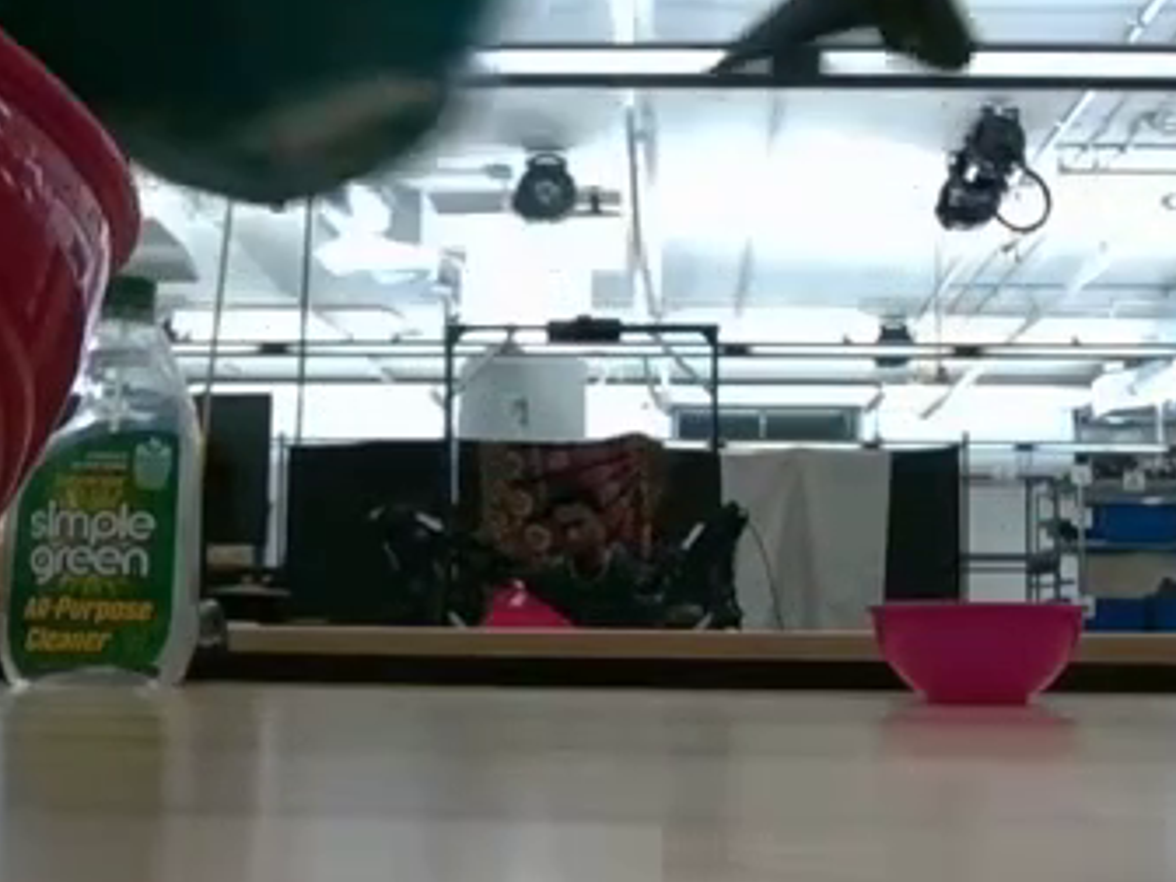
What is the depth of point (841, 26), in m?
0.443
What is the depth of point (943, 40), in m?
0.456
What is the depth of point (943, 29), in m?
0.454
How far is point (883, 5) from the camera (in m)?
0.440
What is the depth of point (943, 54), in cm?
45.9
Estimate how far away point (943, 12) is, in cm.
45.0
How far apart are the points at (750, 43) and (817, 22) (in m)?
0.028
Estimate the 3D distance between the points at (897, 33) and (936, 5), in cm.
1.8
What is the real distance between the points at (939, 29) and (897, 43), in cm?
1.8
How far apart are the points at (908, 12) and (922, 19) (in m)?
0.025
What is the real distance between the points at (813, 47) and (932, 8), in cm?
4.9
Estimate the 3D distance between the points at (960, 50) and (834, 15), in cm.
5.9
